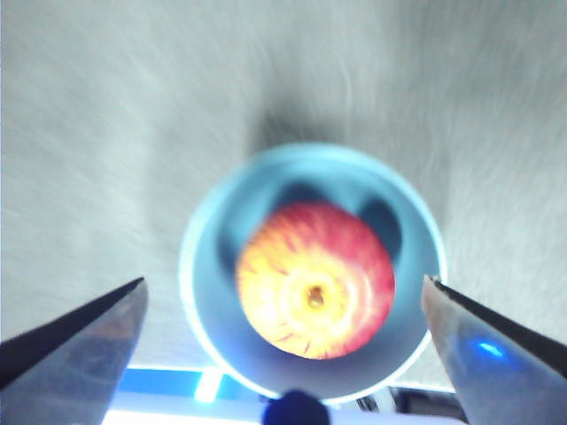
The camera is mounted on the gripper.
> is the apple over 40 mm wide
Yes
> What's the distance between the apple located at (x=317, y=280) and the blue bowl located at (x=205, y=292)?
60 mm
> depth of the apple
180 mm
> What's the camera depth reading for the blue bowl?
201 mm
